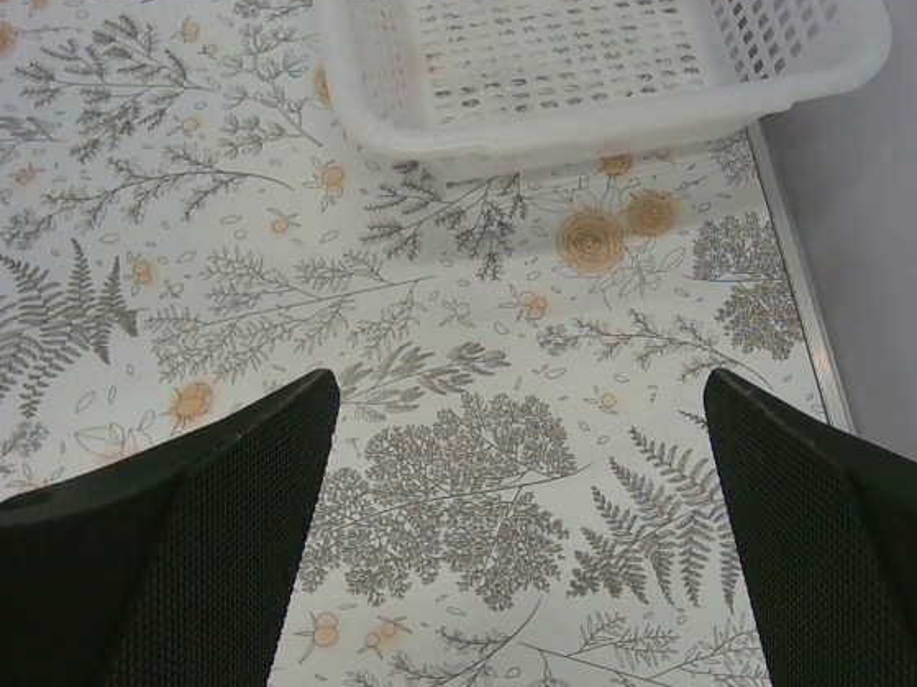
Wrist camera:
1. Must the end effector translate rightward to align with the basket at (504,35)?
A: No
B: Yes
A
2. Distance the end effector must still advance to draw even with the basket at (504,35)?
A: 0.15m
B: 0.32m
B
